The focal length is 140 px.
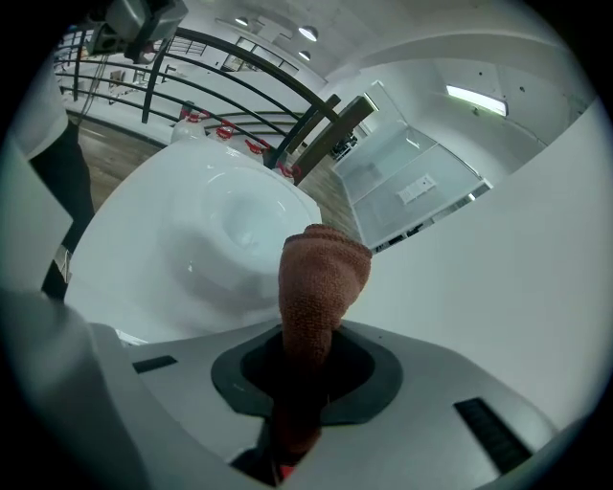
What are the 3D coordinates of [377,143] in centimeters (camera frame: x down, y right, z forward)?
(-264.7, 177.7, 308.6)

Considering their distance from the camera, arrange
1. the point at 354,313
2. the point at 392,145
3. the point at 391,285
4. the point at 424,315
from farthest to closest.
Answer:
the point at 392,145
the point at 354,313
the point at 391,285
the point at 424,315

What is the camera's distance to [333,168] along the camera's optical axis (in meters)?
3.87

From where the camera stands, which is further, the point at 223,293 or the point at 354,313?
the point at 354,313

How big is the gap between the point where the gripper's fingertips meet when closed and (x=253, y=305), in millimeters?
50

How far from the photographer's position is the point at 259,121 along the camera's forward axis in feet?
6.05

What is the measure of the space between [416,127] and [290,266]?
4379mm

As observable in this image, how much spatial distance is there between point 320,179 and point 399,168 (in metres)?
1.74

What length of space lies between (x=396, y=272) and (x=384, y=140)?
13.928ft

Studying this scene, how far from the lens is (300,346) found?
0.07m

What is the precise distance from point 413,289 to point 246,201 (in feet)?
1.04

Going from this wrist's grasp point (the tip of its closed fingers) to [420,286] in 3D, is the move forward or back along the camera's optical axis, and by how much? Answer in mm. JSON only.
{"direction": "forward", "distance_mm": 124}

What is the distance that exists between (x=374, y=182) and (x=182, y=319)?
12.030 ft

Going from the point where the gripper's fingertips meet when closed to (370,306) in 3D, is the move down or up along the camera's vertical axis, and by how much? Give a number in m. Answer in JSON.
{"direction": "down", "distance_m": 0.085}

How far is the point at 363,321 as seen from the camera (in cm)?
29.2

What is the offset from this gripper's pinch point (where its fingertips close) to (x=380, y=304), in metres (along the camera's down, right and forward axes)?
(0.075, 0.160, 0.172)

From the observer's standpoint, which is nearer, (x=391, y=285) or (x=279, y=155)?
(x=391, y=285)

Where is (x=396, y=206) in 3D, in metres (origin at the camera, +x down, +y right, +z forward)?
(-0.728, 1.629, 2.431)

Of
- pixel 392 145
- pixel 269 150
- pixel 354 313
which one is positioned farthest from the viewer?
pixel 392 145

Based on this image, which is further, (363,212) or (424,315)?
(363,212)

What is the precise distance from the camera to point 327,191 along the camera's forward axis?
9.129 feet

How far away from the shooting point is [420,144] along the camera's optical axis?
223.6 centimetres

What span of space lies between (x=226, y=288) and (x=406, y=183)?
10.555 ft

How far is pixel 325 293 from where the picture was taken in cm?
7.4

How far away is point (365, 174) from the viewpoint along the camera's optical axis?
10.978 feet

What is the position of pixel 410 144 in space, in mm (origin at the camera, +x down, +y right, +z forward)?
(-2241, 2261, 2455)

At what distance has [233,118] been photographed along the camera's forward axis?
173.4 cm
